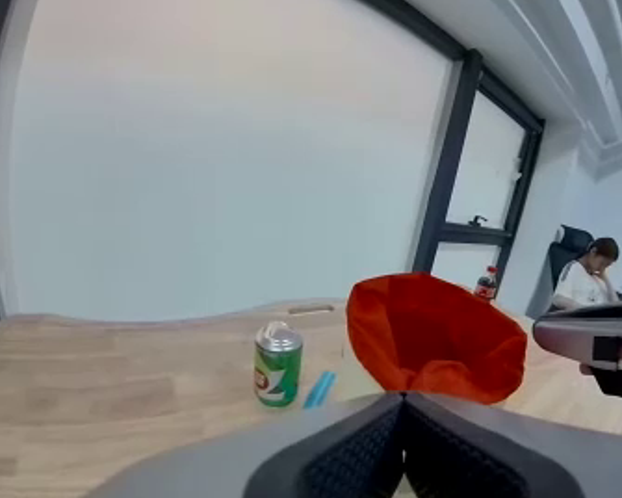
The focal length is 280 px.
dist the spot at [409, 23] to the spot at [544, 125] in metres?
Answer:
1.30 m
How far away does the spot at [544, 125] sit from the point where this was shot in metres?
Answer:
1.39 m
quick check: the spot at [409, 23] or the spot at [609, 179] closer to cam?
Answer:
The spot at [409, 23]
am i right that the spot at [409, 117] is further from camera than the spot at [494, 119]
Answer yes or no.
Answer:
No
